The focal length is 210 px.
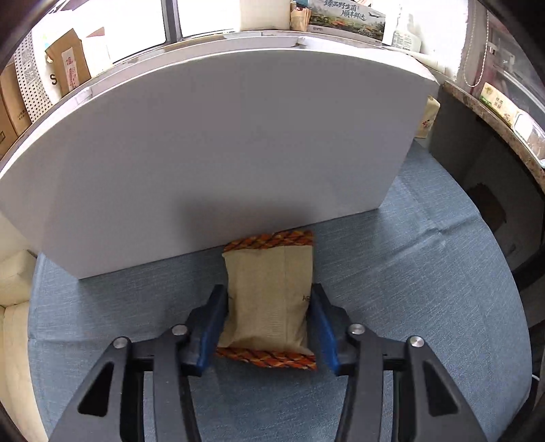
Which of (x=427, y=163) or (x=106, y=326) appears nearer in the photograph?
(x=106, y=326)

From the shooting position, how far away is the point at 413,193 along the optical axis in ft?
0.580

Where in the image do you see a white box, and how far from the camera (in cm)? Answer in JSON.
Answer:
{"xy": [221, 136], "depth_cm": 7.7}

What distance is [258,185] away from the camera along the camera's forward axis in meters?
0.107

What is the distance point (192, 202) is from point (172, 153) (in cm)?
3.2

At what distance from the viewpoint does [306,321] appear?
0.356 ft

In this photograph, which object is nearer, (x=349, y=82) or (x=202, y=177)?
(x=349, y=82)

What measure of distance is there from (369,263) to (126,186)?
15.7 cm

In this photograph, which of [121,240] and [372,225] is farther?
[372,225]

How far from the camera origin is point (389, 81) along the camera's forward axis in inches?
2.64

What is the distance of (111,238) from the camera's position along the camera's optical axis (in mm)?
104

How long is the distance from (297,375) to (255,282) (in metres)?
0.061

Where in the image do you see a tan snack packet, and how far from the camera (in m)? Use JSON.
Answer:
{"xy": [269, 292], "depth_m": 0.112}

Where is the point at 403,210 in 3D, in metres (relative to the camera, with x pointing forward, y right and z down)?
(0.164, 0.124, -0.023)

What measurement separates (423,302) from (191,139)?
0.176 metres

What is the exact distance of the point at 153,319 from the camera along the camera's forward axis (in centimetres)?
11.6

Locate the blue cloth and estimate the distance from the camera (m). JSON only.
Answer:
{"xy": [426, 305], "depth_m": 0.116}

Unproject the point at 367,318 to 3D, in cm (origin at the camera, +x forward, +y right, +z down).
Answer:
(11.6, 6.3, 5.3)

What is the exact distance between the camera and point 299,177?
0.110 m

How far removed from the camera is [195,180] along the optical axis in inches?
3.62
